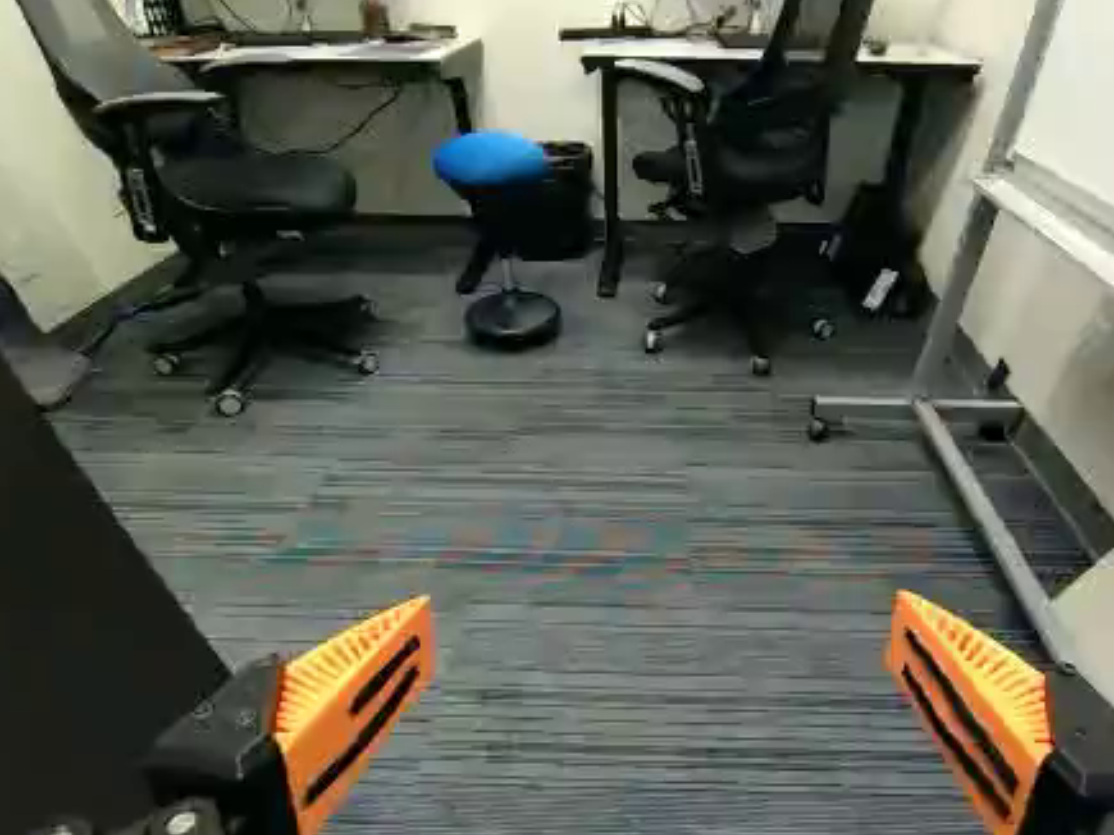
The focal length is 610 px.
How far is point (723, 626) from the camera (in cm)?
121.4
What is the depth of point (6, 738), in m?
0.452
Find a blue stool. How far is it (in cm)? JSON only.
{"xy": [498, 170], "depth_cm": 167.6}
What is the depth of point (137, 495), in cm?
147.0
